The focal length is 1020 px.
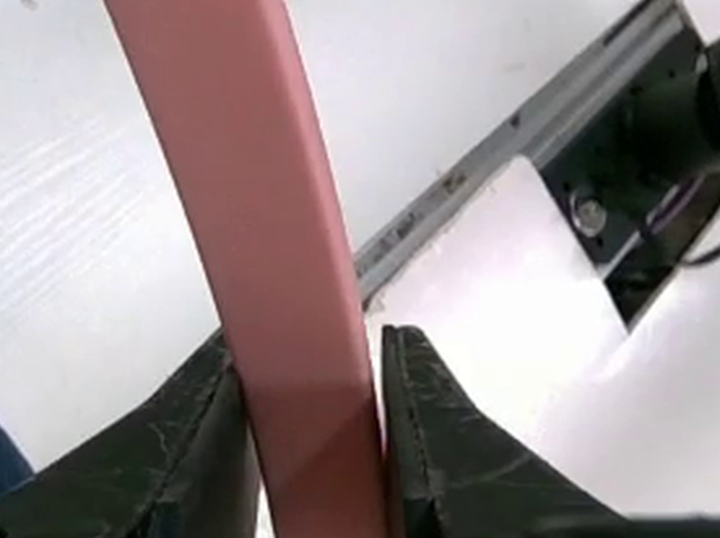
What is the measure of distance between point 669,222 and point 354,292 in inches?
22.69

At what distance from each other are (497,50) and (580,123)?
0.072 metres

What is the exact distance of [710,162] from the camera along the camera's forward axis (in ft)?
1.972

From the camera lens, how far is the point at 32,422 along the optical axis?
0.407 m

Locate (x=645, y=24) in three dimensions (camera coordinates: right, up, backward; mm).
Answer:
(190, 163, -671)

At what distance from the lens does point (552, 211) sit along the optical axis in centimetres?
59.6

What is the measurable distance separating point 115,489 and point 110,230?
0.362 meters

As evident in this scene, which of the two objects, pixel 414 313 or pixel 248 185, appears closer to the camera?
pixel 248 185

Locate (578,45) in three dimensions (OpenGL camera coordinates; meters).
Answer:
(0.137, 0.140, -0.633)

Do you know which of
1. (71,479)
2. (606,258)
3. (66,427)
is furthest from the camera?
(606,258)

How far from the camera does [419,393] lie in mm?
112

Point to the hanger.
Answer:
(276, 250)

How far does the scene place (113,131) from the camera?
0.442 m

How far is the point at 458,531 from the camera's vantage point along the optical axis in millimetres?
75

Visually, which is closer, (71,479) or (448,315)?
(71,479)

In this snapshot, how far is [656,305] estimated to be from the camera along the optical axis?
0.639 meters

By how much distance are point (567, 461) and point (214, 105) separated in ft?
1.661

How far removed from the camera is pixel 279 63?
102mm
